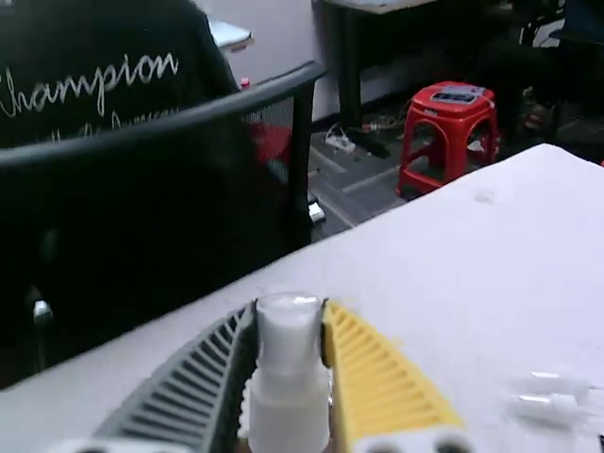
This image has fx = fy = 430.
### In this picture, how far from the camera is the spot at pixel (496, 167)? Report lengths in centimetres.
Its depth is about 54.0 cm.

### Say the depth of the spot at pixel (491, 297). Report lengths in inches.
15.9 in or so.

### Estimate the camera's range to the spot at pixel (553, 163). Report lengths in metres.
It's 0.539 m away.

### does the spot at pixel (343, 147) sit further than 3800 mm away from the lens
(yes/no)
no

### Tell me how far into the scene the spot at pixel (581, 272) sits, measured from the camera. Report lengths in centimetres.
It's 42.0 cm away.

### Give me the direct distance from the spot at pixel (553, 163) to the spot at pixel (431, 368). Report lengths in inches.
Around 13.4 in.

